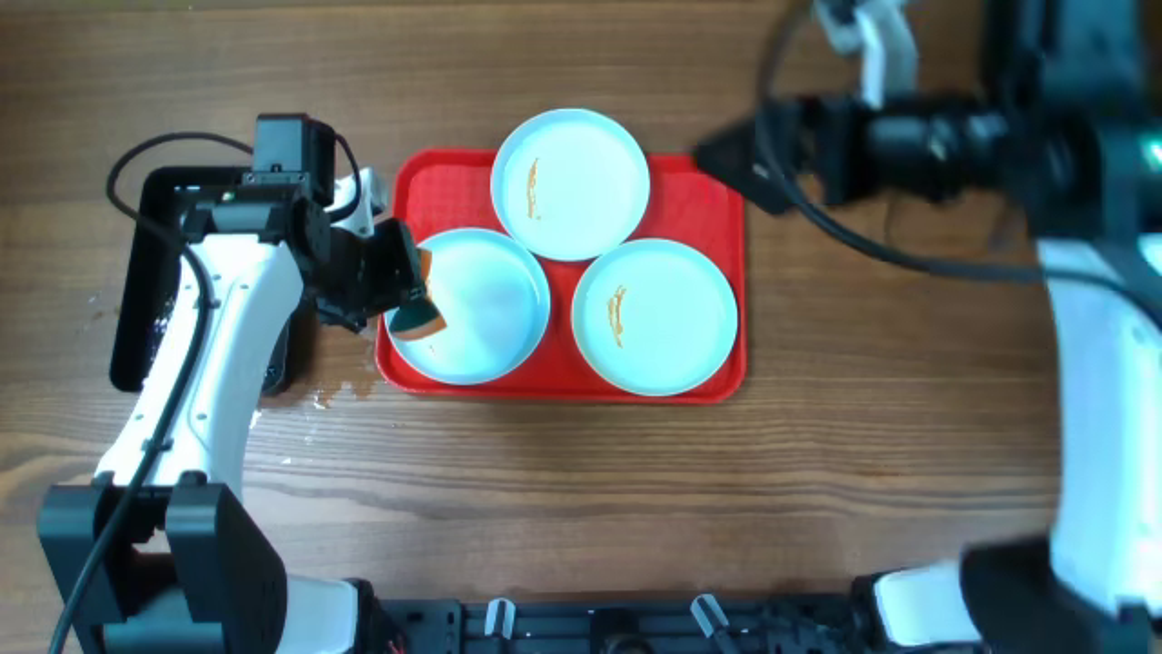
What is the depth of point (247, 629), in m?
0.433
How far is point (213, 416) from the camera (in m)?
0.445
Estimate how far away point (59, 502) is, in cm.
40.7
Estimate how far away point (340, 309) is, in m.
0.723
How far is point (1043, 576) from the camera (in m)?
0.445
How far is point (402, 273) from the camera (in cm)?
70.4
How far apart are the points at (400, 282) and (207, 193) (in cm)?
18.6
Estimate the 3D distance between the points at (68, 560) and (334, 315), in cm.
34.2
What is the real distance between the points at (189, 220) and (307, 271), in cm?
8.0
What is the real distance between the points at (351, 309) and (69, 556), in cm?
34.0
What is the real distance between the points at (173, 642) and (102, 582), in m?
0.049
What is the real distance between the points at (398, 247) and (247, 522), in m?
0.323
